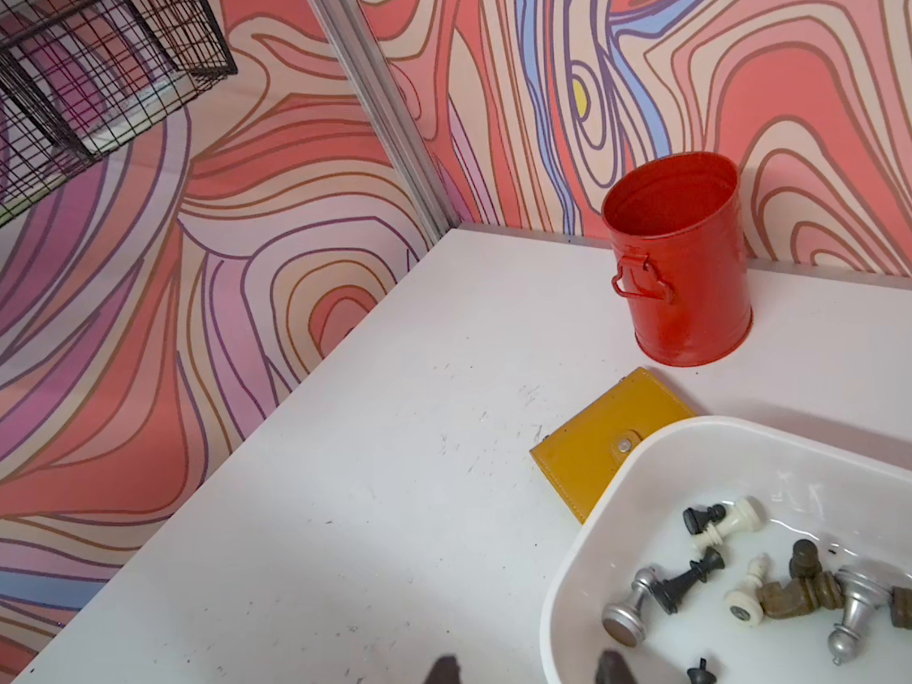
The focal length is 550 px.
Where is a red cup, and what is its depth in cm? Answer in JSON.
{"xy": [668, 210], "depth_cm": 43.6}
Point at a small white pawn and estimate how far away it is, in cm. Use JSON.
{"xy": [745, 606], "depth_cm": 29.0}
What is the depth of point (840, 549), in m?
0.300
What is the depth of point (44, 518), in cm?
51.5
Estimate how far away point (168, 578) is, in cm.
47.9
